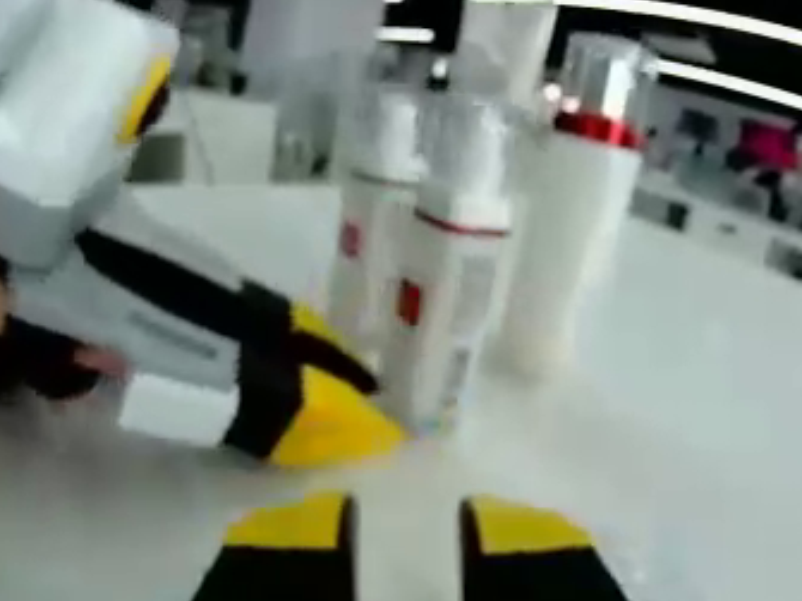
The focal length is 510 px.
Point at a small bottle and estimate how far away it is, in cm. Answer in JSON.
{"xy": [458, 228], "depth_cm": 17.3}
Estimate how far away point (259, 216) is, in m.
0.434
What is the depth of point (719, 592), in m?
0.121
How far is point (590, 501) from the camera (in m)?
0.165
